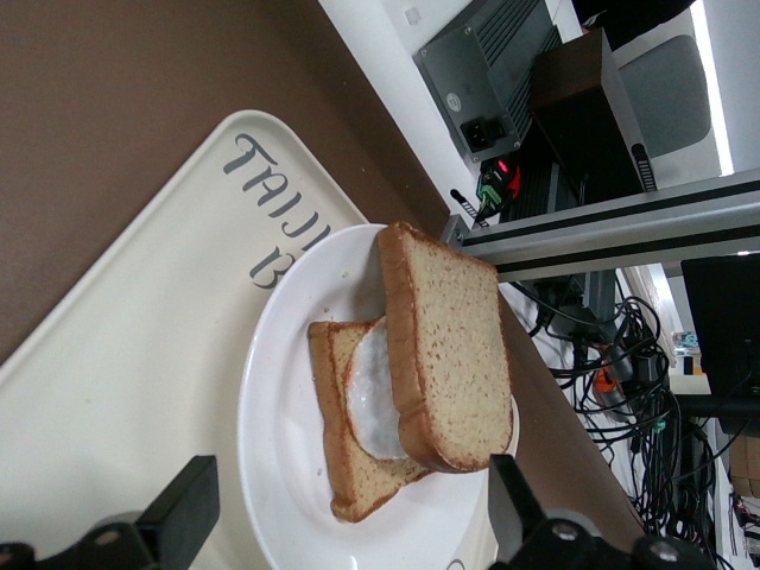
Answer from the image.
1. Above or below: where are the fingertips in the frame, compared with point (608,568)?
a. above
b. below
a
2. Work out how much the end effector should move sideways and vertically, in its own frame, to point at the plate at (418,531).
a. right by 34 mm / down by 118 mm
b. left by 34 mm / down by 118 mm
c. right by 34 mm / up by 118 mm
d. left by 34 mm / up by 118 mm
a
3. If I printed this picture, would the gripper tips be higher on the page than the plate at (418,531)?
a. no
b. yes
b
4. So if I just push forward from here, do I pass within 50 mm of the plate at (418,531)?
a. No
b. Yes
a
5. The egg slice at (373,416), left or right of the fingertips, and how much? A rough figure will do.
right by 4 mm
